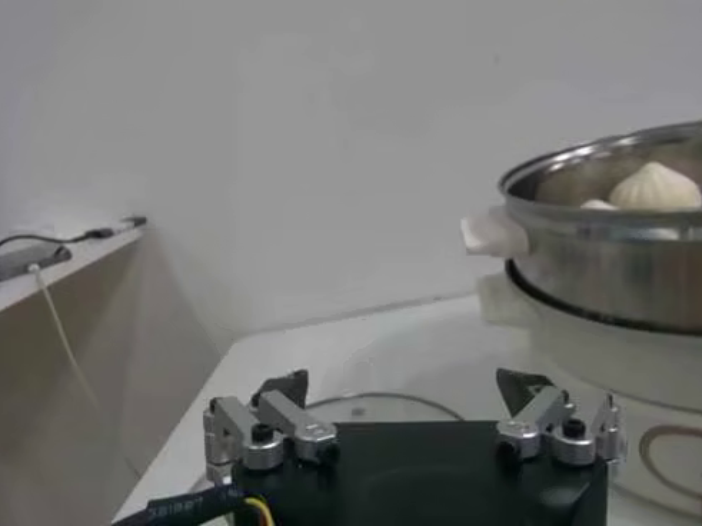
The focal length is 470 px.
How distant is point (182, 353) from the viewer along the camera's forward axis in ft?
2.618

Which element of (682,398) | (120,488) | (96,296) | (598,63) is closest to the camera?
(682,398)

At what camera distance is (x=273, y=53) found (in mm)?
635

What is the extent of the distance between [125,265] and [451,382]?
0.540 meters

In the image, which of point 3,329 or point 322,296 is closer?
point 322,296

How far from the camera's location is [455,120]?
2.076 ft

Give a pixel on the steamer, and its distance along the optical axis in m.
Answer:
(689, 243), 0.231 m

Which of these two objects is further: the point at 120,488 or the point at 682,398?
the point at 120,488

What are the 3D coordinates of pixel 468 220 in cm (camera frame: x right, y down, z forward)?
(9.7, -3.5, 38.3)

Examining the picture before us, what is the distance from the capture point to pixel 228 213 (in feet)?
2.338

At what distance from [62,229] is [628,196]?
777mm

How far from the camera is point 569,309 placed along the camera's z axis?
0.993 ft

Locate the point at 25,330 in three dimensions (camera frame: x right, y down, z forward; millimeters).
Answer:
(-547, 114, 816)

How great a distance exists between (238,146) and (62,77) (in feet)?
0.853

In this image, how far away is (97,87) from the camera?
0.677 metres

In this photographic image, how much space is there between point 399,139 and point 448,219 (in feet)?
0.438

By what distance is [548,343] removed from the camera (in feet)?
1.137

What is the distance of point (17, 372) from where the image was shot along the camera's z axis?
84.4 cm
